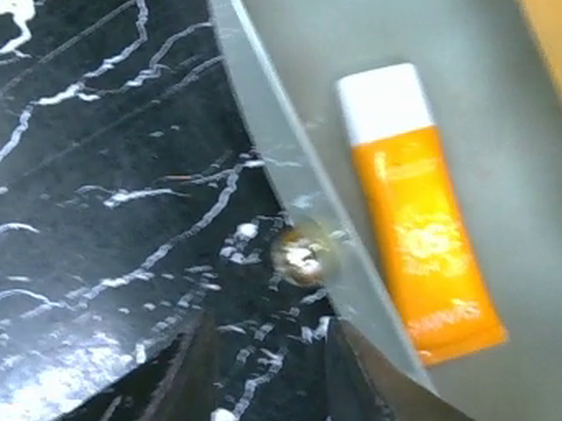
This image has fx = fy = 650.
1. the depth at point x=276, y=101 in inches?
7.8 in
2. Depth comparison between point x=122, y=272 and point x=345, y=286: which is farther?
point x=122, y=272
3. How far is point x=373, y=227 from me, looking through this camera in inches?
10.3 in
4. Checking: how far is point x=439, y=43 from my camera right now in inches?
10.7 in
5. the depth at point x=523, y=165 in inches?
11.1 in
